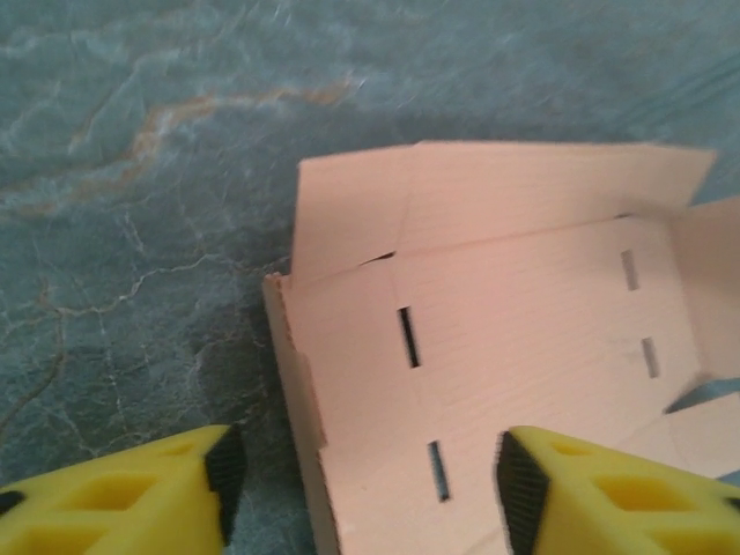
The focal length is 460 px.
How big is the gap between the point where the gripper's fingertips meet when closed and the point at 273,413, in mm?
44

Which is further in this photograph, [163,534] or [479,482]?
[479,482]

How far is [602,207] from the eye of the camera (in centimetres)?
21.8

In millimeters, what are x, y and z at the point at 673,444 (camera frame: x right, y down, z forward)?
(151, 81, 220)

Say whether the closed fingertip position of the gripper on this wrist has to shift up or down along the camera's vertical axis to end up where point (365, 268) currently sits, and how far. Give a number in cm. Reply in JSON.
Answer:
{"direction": "up", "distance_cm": 3.8}

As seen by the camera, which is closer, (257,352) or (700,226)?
(257,352)

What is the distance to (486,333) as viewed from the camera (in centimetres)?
17.3

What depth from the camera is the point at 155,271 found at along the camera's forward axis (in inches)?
4.72

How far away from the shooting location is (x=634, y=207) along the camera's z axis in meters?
0.236

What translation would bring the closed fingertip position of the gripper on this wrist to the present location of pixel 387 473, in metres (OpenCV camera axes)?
(0.006, 0.026, 0.049)

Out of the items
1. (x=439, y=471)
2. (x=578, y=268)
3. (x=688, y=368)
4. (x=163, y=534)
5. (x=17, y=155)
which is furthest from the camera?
(x=688, y=368)

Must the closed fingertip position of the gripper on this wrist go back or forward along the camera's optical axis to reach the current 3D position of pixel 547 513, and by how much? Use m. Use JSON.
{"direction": "back", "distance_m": 0.023}

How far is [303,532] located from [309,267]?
0.242 feet

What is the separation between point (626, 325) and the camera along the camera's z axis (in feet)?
0.724

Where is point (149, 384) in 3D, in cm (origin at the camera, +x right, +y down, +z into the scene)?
(-5.4, 2.7, 11.4)

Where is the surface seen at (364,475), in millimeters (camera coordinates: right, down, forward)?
(0, 60, 138)

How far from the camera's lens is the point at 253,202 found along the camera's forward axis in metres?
0.138

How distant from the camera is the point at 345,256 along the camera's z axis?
0.452ft

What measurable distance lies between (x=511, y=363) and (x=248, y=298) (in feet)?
0.345

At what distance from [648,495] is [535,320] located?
4.83 inches

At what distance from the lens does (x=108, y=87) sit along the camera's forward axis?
123 millimetres

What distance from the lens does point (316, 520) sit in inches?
4.93

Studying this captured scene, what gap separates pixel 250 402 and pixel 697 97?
0.392 meters

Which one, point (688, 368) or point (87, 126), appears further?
point (688, 368)

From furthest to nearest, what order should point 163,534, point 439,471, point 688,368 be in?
point 688,368 > point 439,471 > point 163,534

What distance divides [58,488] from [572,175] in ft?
0.632

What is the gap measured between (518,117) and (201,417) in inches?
7.49
